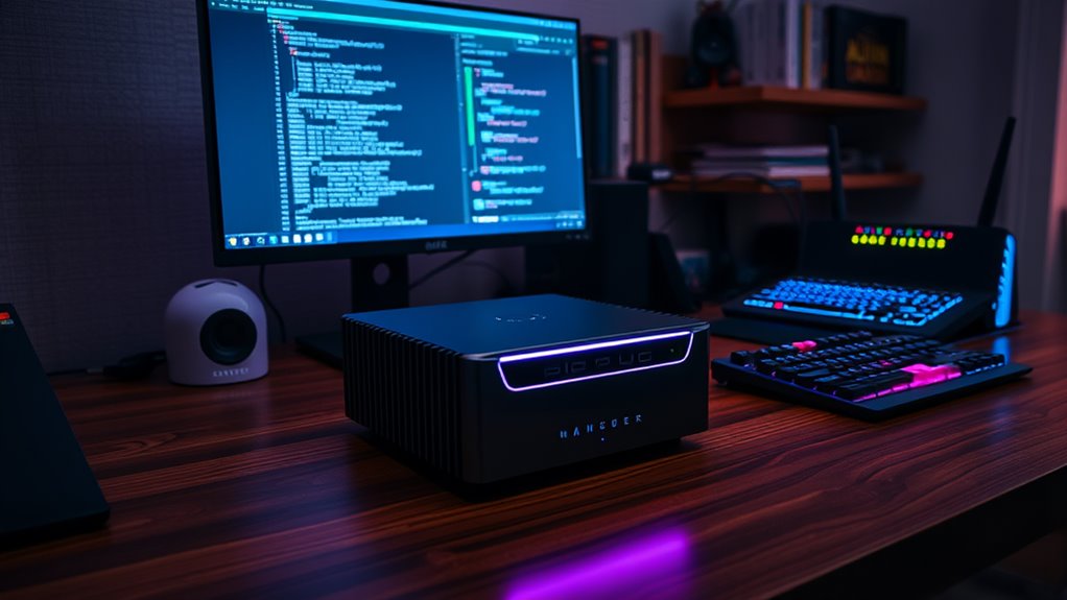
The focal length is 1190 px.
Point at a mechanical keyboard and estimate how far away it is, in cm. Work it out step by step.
Pixel: (866, 373)
Edge pixels: (712, 373), (1029, 368)
Span in pixels = √((1029 − 712)² + (373 − 368)²) = 317 px
Real span ≈ 31.2 cm
Distance = focal length × real span ÷ span in pixels = 1190 × 31.2 ÷ 317 = 117.1 cm
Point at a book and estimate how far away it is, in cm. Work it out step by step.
Pixel: (599, 104)
Edge pixels: (598, 36), (601, 177)
Span in pixels = √((601 − 598)² + (177 − 36)²) = 141 px
Real span ≈ 19.9 cm
Distance = focal length × real span ÷ span in pixels = 1190 × 19.9 ÷ 141 = 168.0 cm
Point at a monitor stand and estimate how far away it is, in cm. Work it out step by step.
Pixel: (365, 297)
Edge pixels: (311, 357), (404, 255)
Span in pixels = √((404 − 311)² + (357 − 255)²) = 138 px
Real span ≈ 16.1 cm
Distance = focal length × real span ÷ span in pixels = 1190 × 16.1 ÷ 138 = 138.8 cm
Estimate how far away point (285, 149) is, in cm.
126.6
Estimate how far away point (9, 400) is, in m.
0.96
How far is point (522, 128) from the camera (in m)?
1.42
